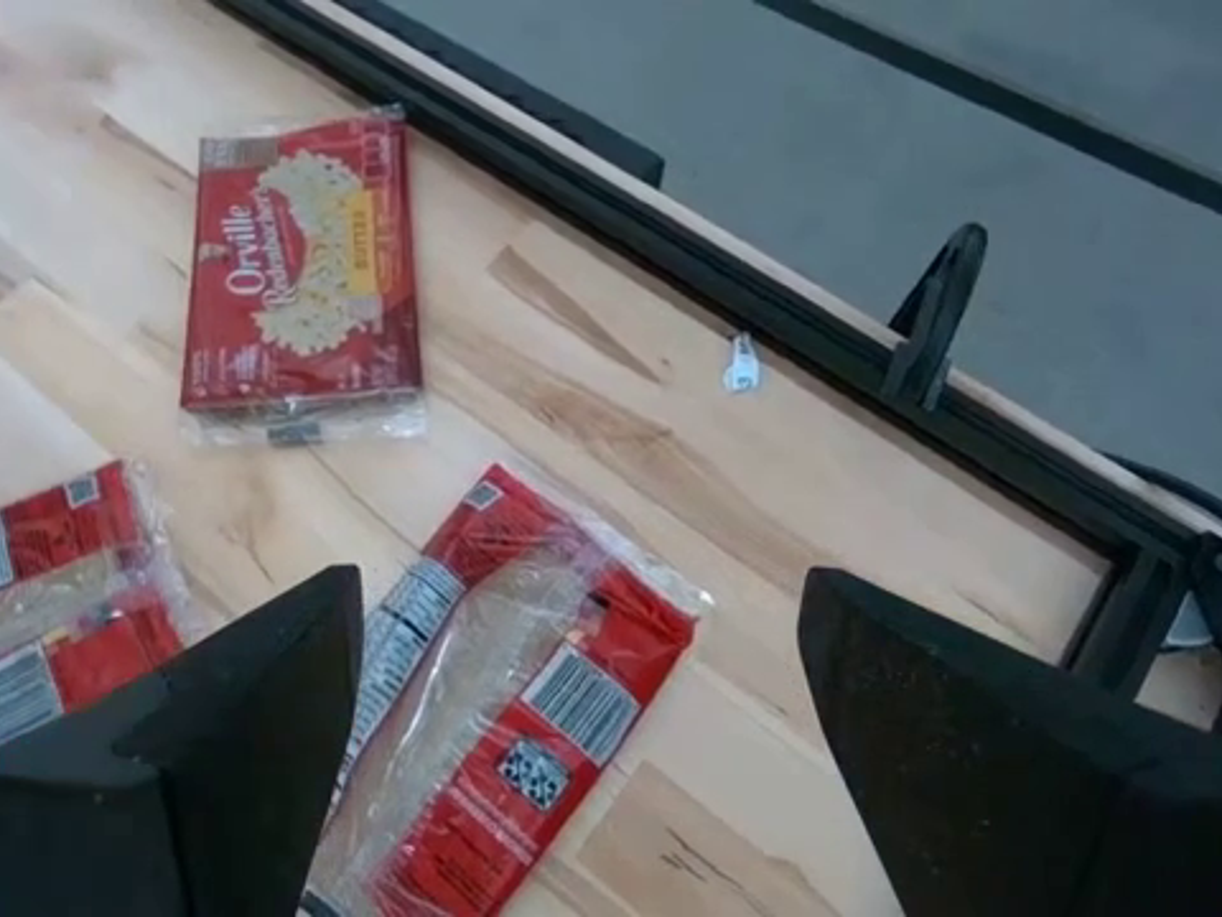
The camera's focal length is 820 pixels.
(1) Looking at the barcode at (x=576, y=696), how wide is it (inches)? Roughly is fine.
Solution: 1 inch.
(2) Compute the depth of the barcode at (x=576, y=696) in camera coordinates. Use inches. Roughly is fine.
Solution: 12 inches.
